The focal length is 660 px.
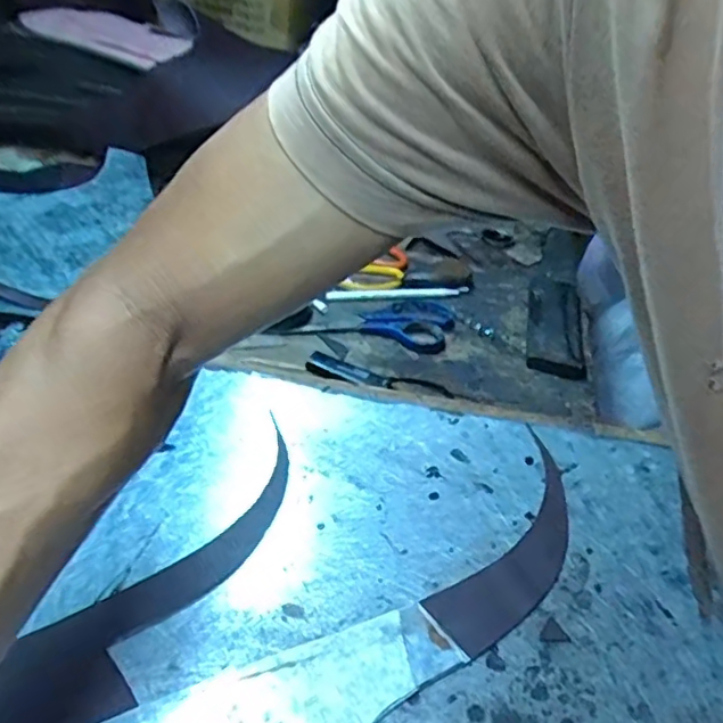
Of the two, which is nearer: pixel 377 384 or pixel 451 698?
pixel 451 698

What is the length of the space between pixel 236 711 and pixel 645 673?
0.242m

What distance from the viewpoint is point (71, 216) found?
68.5 cm

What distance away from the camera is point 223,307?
0.278 m

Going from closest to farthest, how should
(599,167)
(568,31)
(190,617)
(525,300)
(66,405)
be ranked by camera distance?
1. (568,31)
2. (599,167)
3. (66,405)
4. (190,617)
5. (525,300)

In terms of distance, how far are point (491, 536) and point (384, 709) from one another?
141mm

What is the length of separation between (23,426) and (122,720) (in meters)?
0.193

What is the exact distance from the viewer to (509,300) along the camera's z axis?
72.0 cm

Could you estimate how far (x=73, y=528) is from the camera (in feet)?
0.886

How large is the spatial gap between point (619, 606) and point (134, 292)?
35.2 centimetres

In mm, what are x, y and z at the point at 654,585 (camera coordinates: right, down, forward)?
(193, 148, 430)

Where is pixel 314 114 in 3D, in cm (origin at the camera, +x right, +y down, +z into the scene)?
(-1.7, -9.2, 24.9)

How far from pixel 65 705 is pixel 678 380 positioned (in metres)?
0.348

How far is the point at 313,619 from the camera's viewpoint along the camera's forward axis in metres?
0.402

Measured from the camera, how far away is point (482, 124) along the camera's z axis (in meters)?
0.243

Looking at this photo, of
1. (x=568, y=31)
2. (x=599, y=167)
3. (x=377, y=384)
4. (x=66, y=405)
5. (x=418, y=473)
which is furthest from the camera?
(x=377, y=384)

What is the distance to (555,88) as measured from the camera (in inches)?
8.82

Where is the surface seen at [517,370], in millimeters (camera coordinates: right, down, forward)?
(149, 9, 627)

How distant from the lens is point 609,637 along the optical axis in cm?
40.4

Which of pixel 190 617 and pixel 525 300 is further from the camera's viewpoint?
pixel 525 300

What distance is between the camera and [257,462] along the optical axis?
0.490 meters

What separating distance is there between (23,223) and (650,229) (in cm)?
60.6

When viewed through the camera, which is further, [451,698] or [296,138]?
[451,698]
